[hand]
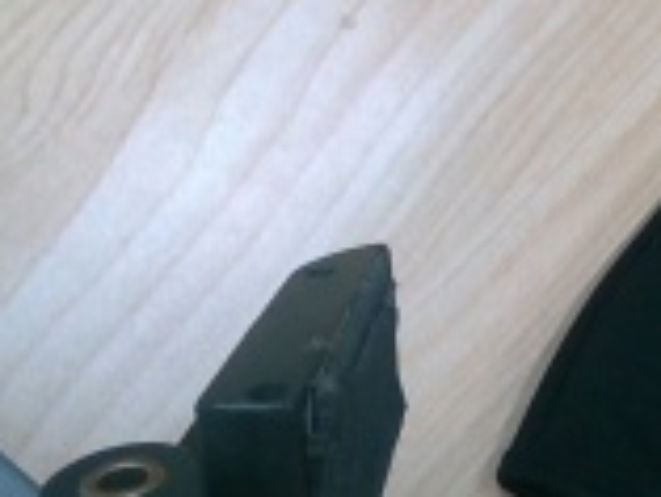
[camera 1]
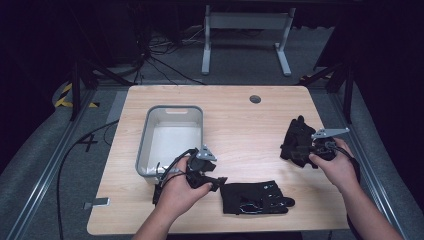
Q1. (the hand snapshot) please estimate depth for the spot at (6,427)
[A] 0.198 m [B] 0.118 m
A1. [A]

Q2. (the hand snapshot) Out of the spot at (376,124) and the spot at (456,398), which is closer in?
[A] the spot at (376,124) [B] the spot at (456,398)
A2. [B]

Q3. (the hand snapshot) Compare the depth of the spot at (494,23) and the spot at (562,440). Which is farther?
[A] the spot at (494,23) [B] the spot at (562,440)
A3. [A]

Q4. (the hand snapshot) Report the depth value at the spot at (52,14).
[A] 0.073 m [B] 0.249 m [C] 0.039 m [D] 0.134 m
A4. [B]

